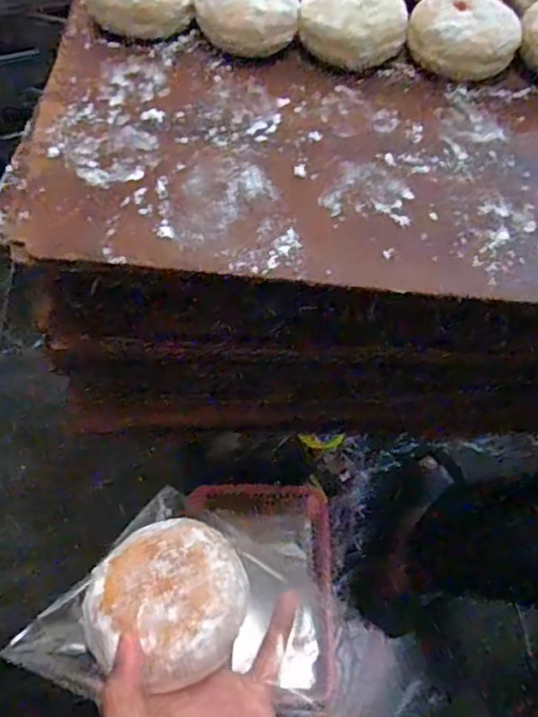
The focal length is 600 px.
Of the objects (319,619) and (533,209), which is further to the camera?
(319,619)

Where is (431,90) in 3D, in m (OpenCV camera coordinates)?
(0.134, -0.221, 0.505)

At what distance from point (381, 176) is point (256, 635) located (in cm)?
60.6

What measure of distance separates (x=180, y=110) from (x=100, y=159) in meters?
0.079

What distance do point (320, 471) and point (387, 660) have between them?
267mm

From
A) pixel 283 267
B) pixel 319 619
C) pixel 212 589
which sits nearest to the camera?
pixel 212 589

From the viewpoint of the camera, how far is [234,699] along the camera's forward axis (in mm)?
301

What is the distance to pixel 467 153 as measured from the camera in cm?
46.2

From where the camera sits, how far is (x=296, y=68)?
0.502 meters

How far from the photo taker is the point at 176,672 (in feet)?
0.952

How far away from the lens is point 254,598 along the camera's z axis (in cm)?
79.8

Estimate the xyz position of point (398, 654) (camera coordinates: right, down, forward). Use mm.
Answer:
(174, 397, 790)

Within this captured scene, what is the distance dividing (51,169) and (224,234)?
13.3cm

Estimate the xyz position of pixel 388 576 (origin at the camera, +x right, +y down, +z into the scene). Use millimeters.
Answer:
(169, 309, 838)

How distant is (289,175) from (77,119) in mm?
164

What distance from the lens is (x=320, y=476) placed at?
883mm

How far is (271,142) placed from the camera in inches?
17.81

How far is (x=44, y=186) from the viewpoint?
41.5 centimetres

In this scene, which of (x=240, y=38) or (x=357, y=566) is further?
(x=357, y=566)

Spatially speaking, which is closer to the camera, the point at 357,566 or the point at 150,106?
the point at 150,106

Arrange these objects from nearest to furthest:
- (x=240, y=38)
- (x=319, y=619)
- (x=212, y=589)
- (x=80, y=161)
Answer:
(x=212, y=589)
(x=80, y=161)
(x=240, y=38)
(x=319, y=619)

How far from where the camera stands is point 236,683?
30.9 cm

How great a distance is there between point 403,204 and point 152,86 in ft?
0.723
